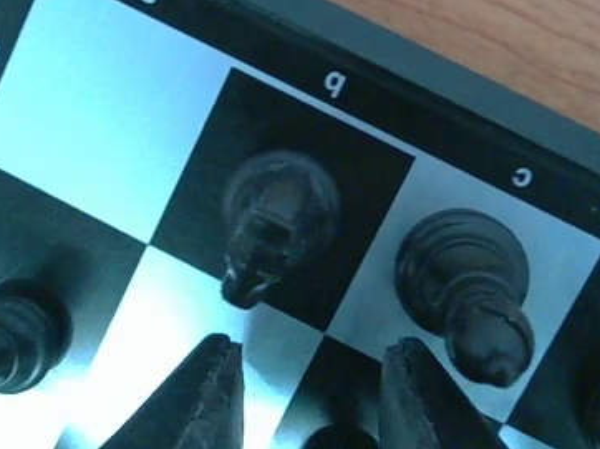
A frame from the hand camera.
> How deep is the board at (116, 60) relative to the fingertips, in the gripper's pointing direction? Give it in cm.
~2.5 centimeters
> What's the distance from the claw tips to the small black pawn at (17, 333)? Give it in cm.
~4.7 centimeters
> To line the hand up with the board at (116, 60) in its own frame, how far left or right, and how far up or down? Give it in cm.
left: 3.2 centimeters / up: 3.7 centimeters
